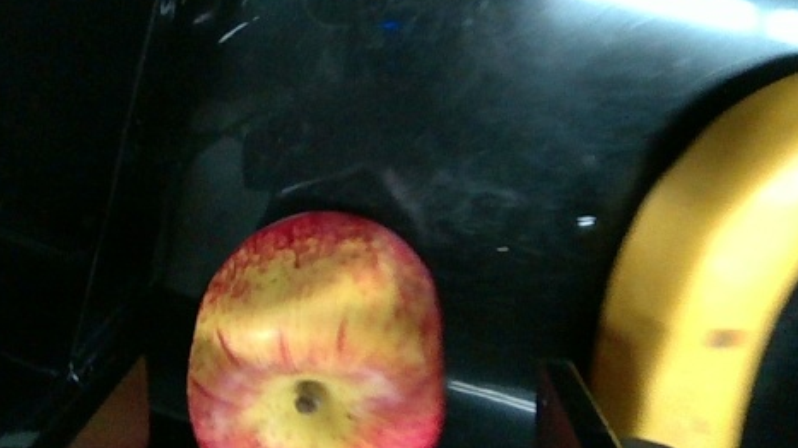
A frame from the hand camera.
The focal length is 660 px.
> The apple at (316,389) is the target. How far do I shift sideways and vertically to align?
left: 0.5 centimetres; up: 0.6 centimetres
